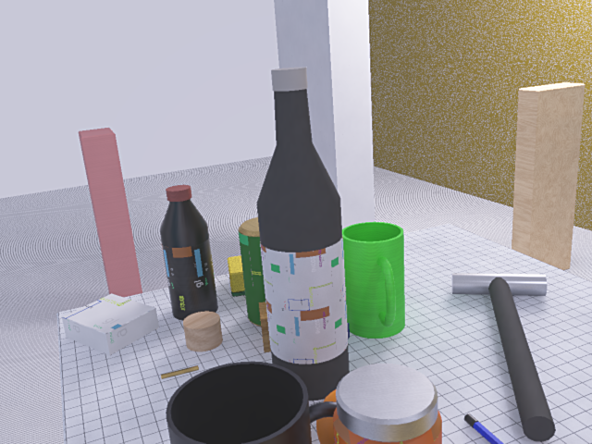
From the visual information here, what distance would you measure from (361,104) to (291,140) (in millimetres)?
1804

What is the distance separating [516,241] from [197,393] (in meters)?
2.24

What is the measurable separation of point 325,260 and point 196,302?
261 millimetres

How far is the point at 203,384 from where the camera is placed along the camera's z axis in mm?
396

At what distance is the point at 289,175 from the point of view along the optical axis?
48.1 cm

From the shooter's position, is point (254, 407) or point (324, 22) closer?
point (254, 407)

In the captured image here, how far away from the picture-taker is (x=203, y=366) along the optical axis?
0.60 m

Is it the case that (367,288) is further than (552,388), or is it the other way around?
(367,288)

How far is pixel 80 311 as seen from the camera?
69.2cm

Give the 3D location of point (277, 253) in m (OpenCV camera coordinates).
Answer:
(-0.016, 0.028, 0.495)

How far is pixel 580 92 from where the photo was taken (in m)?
2.23

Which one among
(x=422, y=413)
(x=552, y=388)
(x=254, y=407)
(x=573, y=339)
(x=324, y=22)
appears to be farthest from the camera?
(x=324, y=22)

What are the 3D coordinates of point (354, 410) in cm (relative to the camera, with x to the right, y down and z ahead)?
(3.2, 10.4, 31.4)

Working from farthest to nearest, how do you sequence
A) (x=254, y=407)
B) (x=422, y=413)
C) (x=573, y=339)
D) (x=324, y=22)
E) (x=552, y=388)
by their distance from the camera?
(x=324, y=22)
(x=573, y=339)
(x=552, y=388)
(x=254, y=407)
(x=422, y=413)

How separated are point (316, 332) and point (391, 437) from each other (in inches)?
8.28

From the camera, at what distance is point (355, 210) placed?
7.674 feet

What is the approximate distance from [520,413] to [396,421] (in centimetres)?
22.0

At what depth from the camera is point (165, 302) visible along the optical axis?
0.77 m

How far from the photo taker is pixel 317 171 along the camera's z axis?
0.49 m

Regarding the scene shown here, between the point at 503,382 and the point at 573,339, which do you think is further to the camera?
the point at 573,339

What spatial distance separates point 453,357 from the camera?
587 mm

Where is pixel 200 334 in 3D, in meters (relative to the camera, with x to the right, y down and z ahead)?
(-0.106, 0.124, 0.628)

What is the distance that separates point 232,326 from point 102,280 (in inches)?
87.79
